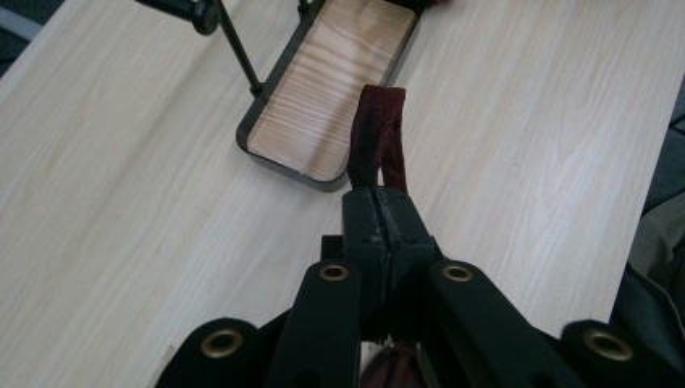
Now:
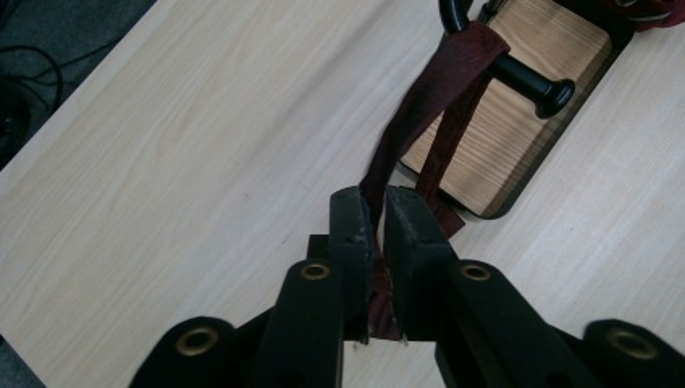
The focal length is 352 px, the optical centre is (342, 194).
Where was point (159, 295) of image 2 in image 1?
[35, 334]
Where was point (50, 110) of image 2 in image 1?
out of view
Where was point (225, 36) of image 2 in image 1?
[85, 78]
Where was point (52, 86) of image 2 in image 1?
out of view
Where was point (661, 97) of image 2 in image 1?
[470, 54]
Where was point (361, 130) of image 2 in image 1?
[217, 134]
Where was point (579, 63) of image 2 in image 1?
[395, 39]
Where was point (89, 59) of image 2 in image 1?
hidden
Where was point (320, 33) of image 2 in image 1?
[172, 59]
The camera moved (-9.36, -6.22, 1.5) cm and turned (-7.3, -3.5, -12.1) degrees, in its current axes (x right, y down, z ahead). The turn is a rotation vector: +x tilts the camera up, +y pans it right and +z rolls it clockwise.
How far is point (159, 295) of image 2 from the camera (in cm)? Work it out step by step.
Same point in image 1: (35, 334)
Lens distortion: small
Corrected for the turn = (35, 334) rotated by (7.3, 3.5, 12.1) degrees = (63, 220)
Parallax in x = 63 - 159 = -96 px
Pixels from centre = 63 - 342 = -279 px
Depth = (focal length * move right - pixels from centre * move ahead) / parallax = (352 * (-9.36) - (-279) * 1.5) / (-96) = (-3294.72 - (-418.5)) / (-96) = -2876.22 / (-96) = 30.0 cm
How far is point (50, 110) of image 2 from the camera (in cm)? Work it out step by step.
Same point in image 1: out of view, so can't triangulate
Depth: about 110.2 cm
